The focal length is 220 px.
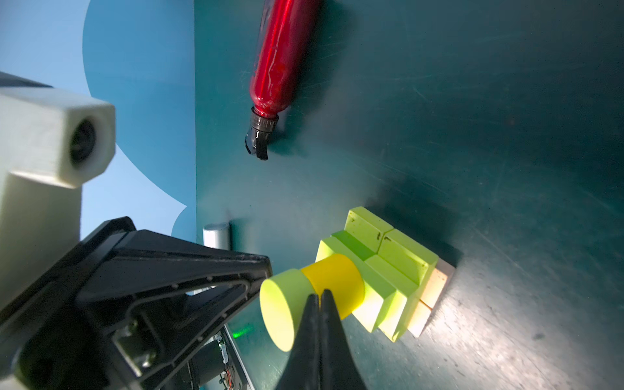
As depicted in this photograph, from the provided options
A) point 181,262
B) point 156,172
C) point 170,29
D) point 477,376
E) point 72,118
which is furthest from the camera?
point 156,172

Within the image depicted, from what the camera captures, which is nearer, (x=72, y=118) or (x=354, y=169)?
(x=72, y=118)

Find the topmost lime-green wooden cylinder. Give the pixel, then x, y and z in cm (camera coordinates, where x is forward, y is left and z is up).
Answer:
(283,310), at (9.3, 1.3, -5.2)

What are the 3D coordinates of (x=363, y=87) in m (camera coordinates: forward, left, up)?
(0.177, -0.040, 0.069)

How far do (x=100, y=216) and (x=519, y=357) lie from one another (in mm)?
770

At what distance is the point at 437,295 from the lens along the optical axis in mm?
132

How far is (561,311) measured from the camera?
104 millimetres

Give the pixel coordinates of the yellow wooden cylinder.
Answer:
(337, 280)

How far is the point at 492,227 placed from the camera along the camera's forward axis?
0.397 feet

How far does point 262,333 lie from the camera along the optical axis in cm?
35.8

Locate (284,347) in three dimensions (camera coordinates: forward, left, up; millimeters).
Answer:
(97, 13, -69)

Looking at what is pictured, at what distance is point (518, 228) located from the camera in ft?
0.37

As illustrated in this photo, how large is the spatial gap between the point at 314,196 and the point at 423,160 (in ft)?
0.38

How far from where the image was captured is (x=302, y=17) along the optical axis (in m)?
0.19

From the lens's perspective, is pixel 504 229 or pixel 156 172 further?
pixel 156 172

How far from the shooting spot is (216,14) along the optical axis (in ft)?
1.33

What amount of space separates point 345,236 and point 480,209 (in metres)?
0.08

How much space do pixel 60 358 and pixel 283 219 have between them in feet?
0.68

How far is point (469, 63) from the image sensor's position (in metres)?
0.12
